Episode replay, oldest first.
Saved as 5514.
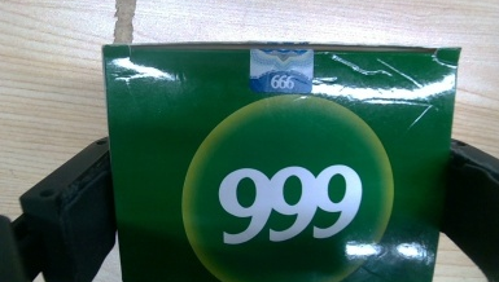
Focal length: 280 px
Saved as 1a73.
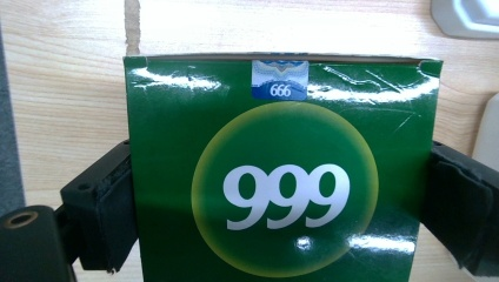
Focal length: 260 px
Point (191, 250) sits 0.076 m from the camera.
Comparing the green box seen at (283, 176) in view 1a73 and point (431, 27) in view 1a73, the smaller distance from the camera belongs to the green box seen at (283, 176) in view 1a73.
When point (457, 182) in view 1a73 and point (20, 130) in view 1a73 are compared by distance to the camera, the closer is point (457, 182) in view 1a73.
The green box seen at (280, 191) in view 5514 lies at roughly 0.063 m from the camera.
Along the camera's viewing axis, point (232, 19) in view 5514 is 0.134 m out.
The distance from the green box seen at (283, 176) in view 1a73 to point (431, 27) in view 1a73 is 0.189 m.
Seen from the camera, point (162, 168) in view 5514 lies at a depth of 0.061 m.
